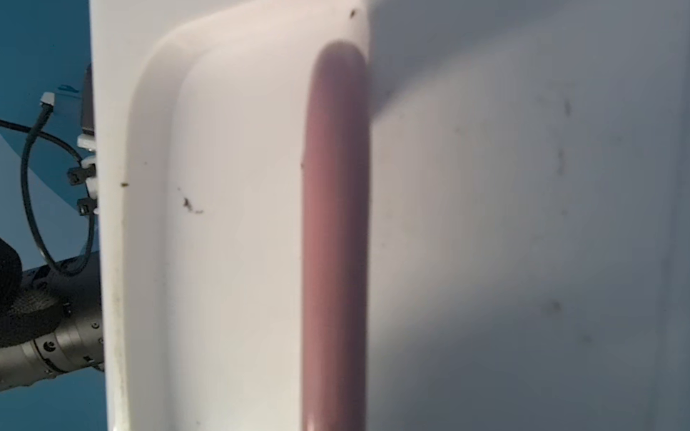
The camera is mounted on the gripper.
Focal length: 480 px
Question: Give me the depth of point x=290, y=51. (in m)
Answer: ~0.097 m

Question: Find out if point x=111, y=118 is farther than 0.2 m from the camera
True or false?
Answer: false

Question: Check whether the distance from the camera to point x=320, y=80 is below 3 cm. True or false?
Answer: false

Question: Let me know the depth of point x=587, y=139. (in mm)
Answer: ~81 mm

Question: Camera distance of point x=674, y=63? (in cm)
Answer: ~7.6 cm

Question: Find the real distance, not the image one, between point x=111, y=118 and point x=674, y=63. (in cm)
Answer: ~11.4 cm

